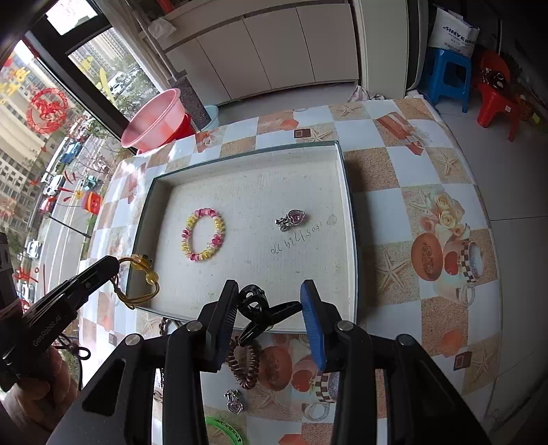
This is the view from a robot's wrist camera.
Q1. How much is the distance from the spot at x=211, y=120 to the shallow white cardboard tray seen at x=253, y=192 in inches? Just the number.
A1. 46.0

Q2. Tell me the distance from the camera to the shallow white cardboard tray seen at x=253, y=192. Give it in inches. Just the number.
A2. 10.8

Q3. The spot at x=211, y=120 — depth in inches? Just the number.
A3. 46.1

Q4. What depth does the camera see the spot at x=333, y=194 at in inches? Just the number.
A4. 9.4

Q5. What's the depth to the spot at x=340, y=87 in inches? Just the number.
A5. 42.7

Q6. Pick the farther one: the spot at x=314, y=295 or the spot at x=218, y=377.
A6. spot at x=218, y=377

